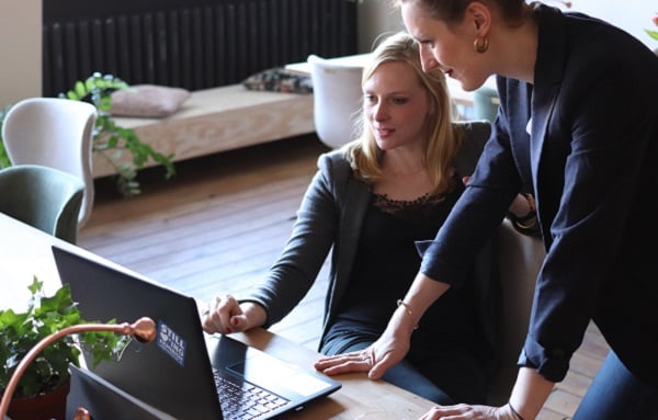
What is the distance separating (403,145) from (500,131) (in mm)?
587

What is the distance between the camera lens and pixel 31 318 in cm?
163

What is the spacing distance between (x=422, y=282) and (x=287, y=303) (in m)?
0.38

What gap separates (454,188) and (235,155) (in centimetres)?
432

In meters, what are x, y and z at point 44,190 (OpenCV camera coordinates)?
(-0.81, -0.06, 3.01)

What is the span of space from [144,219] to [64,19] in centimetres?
152

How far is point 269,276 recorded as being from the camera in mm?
2250

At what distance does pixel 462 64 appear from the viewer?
1.55 m

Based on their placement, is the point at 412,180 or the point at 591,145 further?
the point at 412,180

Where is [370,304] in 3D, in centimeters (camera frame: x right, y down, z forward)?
(9, 21, 237)

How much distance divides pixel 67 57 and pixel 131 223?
1.35 metres

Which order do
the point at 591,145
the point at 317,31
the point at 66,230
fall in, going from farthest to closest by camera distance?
the point at 317,31, the point at 66,230, the point at 591,145

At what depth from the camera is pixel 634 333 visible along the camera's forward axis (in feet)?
5.32

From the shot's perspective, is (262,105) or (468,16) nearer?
(468,16)

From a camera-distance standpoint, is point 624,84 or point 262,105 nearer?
point 624,84

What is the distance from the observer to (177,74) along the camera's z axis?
664 cm

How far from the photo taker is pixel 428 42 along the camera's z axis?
5.14ft

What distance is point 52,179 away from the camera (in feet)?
9.85

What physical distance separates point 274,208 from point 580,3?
2123mm

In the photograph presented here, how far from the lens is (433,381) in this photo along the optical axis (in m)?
2.21

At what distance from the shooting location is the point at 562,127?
155cm

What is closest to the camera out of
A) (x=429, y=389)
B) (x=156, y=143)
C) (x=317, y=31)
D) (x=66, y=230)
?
(x=429, y=389)

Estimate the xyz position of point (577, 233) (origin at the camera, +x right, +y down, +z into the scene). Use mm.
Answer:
(348, 32, 1484)
